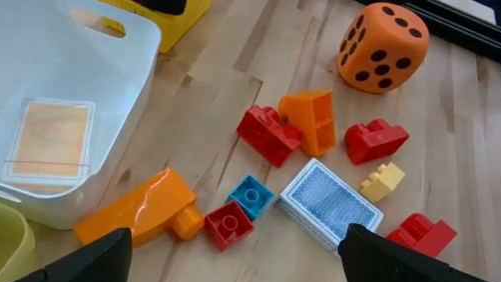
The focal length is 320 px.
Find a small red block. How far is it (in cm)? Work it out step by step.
Pixel: (228, 224)
Opposite edges: (208, 236), (244, 213)
Size in the image = √((244 - 208)² + (236 - 213)²) = 43 px
Physical size ≈ 3.8 cm
Distance from the camera = focal length · physical size / size in the image = 320 · 3.8 / 43 = 28.3 cm
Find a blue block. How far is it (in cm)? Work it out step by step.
Pixel: (250, 195)
Opposite edges: (236, 186), (264, 209)
Size in the image = √((264 - 236)² + (209 - 186)²) = 36 px
Physical size ≈ 3.3 cm
Distance from the camera = focal length · physical size / size in the image = 320 · 3.3 / 36 = 29.3 cm
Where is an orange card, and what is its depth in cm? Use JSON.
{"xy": [49, 140], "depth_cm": 28.2}
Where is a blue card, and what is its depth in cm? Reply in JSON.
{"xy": [330, 203], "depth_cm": 31.5}
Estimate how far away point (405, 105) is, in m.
0.440
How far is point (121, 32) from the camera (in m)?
0.328
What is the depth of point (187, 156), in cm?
32.9
